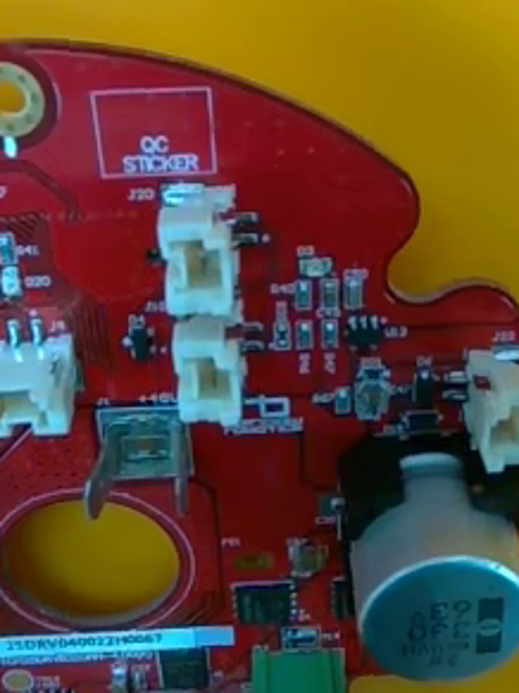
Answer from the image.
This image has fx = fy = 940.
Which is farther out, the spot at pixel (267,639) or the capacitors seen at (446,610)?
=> spot at pixel (267,639)
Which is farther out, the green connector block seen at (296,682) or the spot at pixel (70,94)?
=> green connector block seen at (296,682)
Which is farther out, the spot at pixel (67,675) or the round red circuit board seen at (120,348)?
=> spot at pixel (67,675)
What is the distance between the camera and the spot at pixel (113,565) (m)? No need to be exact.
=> 0.10
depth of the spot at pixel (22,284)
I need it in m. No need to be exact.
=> 0.08
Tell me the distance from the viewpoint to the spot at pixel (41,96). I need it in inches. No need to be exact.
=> 3
